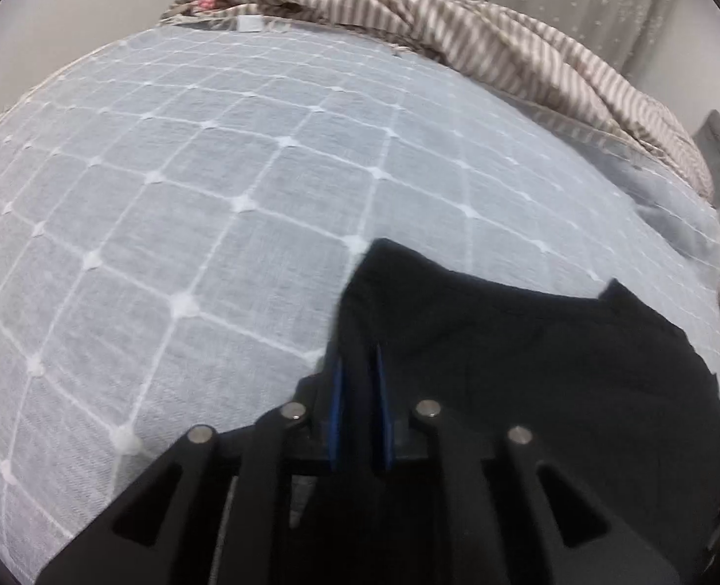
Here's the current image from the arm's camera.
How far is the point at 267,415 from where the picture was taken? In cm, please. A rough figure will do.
Around 8 centimeters.
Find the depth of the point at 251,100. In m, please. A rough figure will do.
Around 0.21 meters.
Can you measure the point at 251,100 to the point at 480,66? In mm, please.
Around 448 millimeters.
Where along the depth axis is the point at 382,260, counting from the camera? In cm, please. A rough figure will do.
Around 15 centimeters.
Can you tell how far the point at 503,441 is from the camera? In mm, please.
Around 66 millimeters.
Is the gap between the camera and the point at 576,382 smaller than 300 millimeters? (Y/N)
Y.
